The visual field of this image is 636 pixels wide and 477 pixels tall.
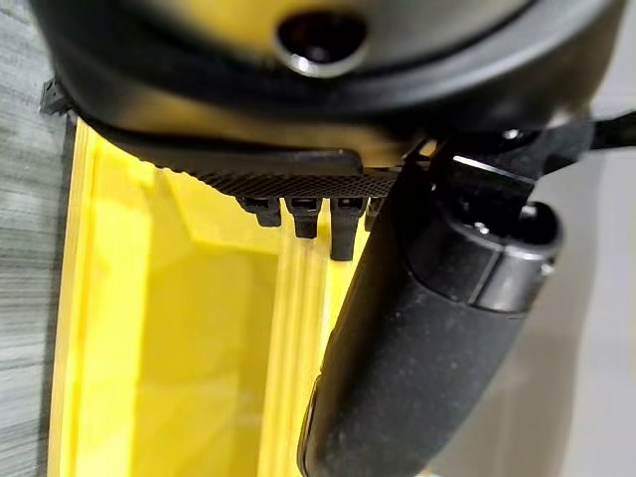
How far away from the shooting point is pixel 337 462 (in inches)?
3.12

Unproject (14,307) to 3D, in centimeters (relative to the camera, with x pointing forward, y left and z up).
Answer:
(49.5, 53.3, -9.5)

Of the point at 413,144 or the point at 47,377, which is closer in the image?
the point at 413,144

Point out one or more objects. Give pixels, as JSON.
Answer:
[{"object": "yellow shelf", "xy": [168, 338]}]

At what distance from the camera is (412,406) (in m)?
0.066

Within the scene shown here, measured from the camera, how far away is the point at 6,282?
485 mm

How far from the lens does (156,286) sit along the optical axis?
0.487 meters

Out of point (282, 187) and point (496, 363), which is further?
point (282, 187)

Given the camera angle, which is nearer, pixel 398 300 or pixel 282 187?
pixel 398 300

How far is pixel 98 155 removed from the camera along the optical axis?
1.321 feet

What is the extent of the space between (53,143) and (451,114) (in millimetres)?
726

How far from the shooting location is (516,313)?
0.055 m

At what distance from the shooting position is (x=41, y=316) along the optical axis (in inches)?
20.70

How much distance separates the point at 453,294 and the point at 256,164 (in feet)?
0.148

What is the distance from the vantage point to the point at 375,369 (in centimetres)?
6.5

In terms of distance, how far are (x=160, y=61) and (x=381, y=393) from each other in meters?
0.072

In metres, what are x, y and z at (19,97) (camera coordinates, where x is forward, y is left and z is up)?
(0.488, 0.522, 0.255)
